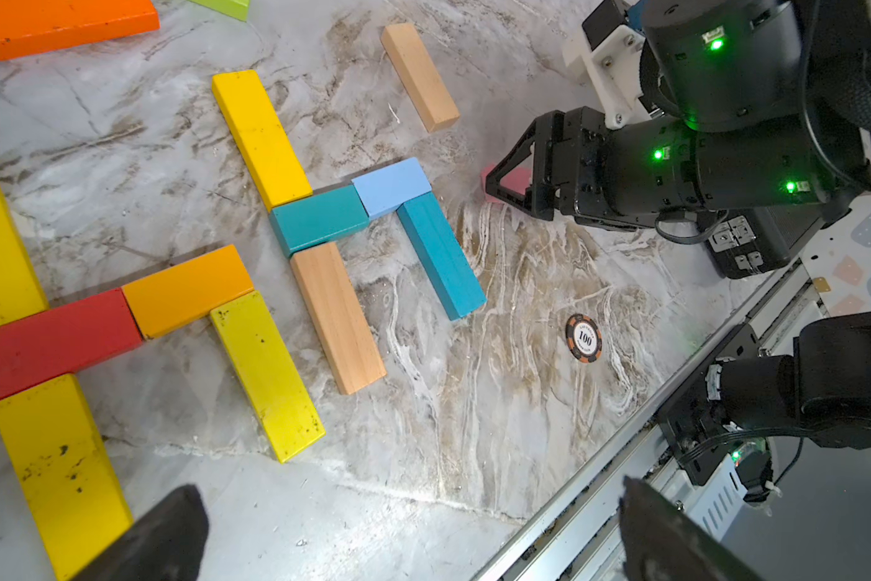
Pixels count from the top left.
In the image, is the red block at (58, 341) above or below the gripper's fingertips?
above

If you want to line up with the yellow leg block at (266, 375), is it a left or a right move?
left

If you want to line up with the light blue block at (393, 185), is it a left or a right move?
left

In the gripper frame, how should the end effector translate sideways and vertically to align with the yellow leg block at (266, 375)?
left 8.2 centimetres; down 7.0 centimetres

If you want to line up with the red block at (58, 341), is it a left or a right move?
left

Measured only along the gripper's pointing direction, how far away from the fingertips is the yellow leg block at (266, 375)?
roughly 12.4 centimetres

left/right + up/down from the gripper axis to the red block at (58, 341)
left 16.9 centimetres; down 3.2 centimetres

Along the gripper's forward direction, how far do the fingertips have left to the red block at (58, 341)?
roughly 10.2 centimetres

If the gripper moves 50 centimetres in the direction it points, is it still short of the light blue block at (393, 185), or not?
no

